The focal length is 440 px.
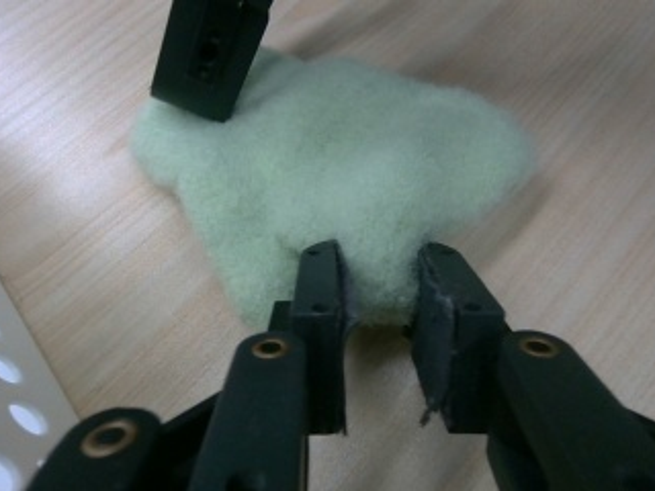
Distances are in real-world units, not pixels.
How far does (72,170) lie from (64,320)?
5.8cm

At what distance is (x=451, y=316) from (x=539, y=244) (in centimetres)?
6.0

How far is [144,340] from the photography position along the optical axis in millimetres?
125

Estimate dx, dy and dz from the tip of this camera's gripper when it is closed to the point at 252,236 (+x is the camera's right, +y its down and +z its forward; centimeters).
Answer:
(-3.3, -0.9, 0.2)

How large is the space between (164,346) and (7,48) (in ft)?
0.570

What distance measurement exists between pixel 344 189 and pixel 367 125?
0.99 inches

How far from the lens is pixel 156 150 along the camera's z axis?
0.450 feet

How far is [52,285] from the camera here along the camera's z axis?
0.455 ft

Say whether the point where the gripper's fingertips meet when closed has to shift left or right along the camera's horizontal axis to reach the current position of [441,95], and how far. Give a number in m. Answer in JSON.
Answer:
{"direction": "right", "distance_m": 0.019}

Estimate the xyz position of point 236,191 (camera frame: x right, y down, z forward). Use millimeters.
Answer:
(-24, -14, 119)

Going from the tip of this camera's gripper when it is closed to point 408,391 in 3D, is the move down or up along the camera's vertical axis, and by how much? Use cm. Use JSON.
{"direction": "down", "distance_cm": 2.9}

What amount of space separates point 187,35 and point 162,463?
0.088 meters

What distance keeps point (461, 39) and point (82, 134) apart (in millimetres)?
145

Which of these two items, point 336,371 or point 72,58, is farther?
point 72,58

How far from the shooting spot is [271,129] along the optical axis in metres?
0.130

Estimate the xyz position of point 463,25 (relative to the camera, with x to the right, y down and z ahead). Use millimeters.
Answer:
(50, -81, 161)

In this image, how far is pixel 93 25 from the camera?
7.92 inches

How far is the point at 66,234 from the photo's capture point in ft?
0.483

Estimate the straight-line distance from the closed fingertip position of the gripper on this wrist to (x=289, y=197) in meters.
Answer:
0.030

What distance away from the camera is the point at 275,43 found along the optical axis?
0.173 meters

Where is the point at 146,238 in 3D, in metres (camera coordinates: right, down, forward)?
(-0.057, -0.002, 0.141)

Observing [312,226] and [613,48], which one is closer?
[312,226]

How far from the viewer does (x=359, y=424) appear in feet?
0.346

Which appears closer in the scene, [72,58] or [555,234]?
[555,234]

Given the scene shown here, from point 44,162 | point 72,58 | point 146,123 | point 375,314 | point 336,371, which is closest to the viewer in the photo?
point 336,371

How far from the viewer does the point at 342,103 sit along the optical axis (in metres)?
0.130

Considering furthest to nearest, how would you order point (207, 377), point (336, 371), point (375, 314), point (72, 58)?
point (72, 58)
point (207, 377)
point (375, 314)
point (336, 371)
